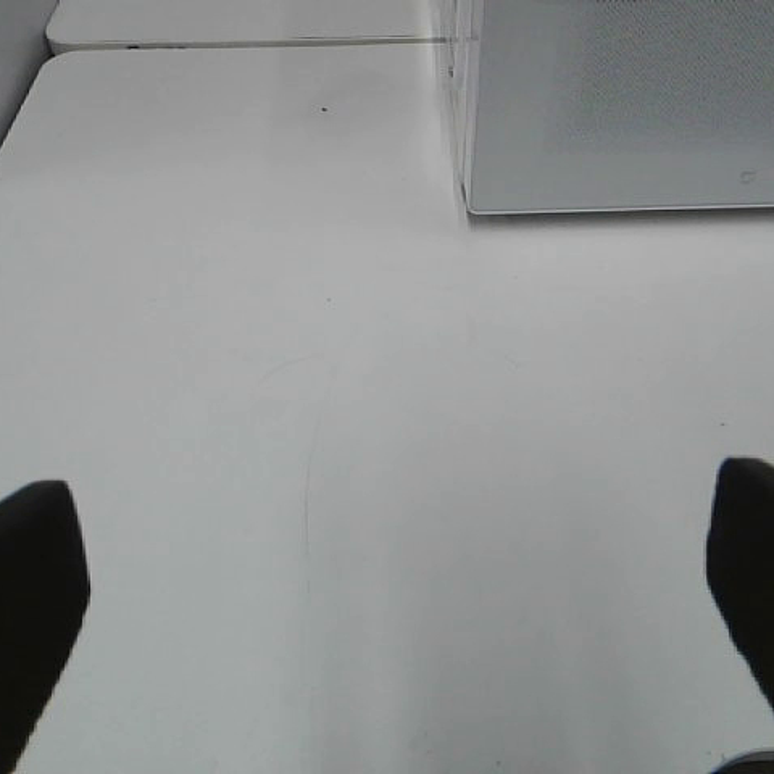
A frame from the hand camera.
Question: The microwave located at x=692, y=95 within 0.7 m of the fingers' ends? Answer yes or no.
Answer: Yes

